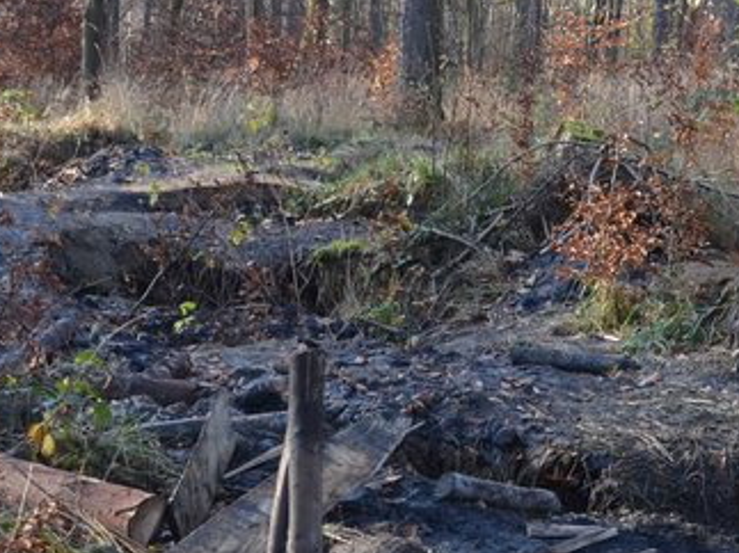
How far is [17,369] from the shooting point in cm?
530

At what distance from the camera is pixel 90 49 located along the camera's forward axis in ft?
53.3

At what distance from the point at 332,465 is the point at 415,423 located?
1.32 metres

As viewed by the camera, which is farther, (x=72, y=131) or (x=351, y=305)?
(x=72, y=131)

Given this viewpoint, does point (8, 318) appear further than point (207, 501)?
Yes

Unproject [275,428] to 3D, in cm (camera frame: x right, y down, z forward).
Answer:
(-32, 54, 529)

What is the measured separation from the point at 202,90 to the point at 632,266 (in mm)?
7801

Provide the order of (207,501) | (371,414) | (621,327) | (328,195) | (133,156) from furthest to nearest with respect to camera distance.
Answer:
(133,156) > (328,195) > (621,327) > (371,414) > (207,501)

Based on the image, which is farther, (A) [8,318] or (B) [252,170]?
(B) [252,170]

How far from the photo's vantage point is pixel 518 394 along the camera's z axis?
607cm

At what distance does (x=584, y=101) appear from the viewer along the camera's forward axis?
9.93 m

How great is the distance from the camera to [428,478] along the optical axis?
208 inches

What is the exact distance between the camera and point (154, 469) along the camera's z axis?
4.66 metres

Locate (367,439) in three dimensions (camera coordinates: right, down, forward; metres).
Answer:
(0.00, 0.47, 4.21)

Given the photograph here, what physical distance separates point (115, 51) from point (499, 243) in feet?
40.7

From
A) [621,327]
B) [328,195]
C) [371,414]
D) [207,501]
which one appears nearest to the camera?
[207,501]

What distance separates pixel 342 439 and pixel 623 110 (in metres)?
5.71

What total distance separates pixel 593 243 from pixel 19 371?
9.94 feet

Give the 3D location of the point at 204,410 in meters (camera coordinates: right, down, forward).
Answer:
(-0.58, 0.49, 5.50)

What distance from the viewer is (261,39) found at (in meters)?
15.2

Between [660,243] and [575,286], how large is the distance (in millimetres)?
613

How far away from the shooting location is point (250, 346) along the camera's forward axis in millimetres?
7056

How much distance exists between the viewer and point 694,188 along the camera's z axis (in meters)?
7.90
